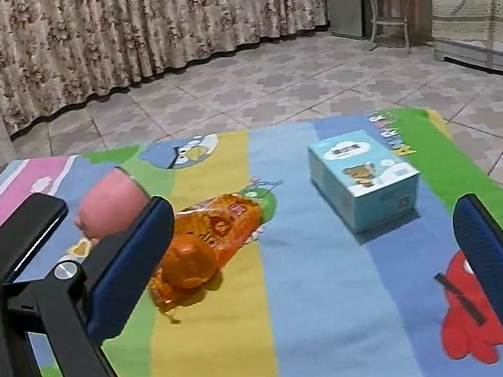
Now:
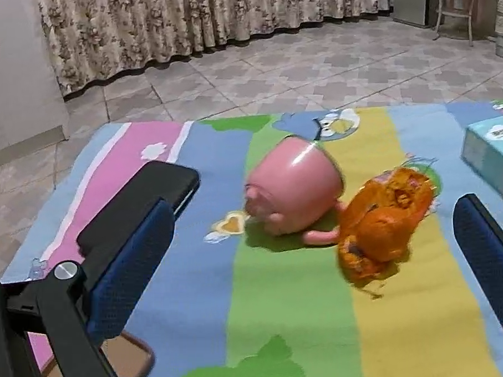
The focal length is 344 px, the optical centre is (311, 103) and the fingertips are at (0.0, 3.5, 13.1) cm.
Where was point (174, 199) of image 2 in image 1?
[41, 226]
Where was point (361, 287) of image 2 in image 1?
[164, 312]
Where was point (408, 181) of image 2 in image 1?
[230, 208]
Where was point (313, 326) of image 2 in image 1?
[116, 343]
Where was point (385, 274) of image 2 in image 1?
[190, 301]
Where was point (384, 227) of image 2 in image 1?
[173, 255]
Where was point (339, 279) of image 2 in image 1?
[149, 303]
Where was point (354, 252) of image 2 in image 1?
[159, 278]
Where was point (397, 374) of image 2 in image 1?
out of view
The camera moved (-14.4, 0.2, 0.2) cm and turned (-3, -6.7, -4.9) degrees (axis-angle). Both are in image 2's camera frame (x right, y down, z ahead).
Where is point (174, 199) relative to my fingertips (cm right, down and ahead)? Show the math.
Same point in image 1: (41, 226)
Lens distortion: too large to triangulate
Estimated depth ≈ 32.5 cm
Right of the camera ≈ -14.1 cm
Down from the camera ≈ 9.8 cm
From the fingertips = (right, down, depth) − fingertips = (-14.1, 9.8, 32.5) − (0.0, 3.5, 13.1) = (-14.1, 6.3, 19.4) cm
Would the fingertips close on that exact spot? no
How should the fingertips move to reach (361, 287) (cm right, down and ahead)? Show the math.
Same point in image 1: (164, 312)
Lens distortion: too large to triangulate
Estimated depth ≈ 24.3 cm
Right of the camera ≈ 4.0 cm
Down from the camera ≈ 14.6 cm
From the fingertips = (right, down, depth) − fingertips = (4.0, 14.6, 24.3) − (0.0, 3.5, 13.1) = (4.0, 11.1, 11.2) cm
Would the fingertips close on that exact spot? no
